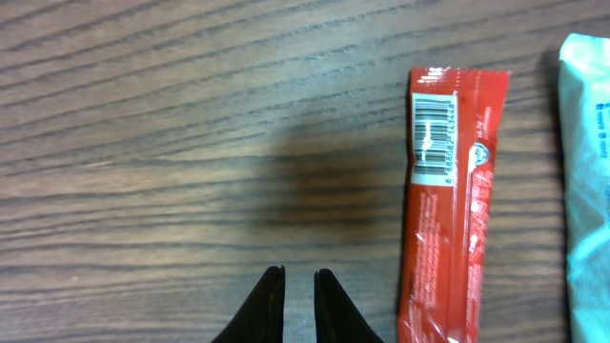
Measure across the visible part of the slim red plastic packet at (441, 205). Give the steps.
Actual size ≈ 2.8 cm
Opposite edges: (407, 204), (488, 208)
Size in the image = √((488 - 407)² + (208 - 204)²) = 81 px
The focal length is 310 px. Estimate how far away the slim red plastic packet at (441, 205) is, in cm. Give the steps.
Depth = focal length · actual size / size in the image = 310 · 2.8 / 81 = 10.7 cm
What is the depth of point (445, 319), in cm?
11.6
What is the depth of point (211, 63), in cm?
12.1
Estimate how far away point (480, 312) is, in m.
0.123
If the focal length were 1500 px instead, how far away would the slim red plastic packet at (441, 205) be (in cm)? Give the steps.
Depth = focal length · actual size / size in the image = 1500 · 2.8 / 81 = 51.9 cm
